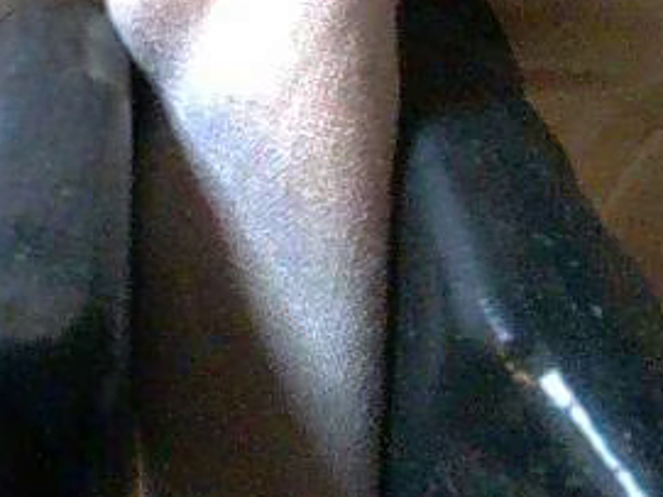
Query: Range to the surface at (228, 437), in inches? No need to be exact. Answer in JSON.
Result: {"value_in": 3}
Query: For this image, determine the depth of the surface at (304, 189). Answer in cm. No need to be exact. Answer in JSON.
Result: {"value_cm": 6}
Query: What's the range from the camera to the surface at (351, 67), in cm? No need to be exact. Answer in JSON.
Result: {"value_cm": 6}
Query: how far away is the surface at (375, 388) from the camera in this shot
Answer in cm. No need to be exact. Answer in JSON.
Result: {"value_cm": 6}
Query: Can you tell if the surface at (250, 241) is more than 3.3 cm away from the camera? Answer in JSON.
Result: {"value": true}
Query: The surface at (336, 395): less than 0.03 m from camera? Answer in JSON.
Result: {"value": false}
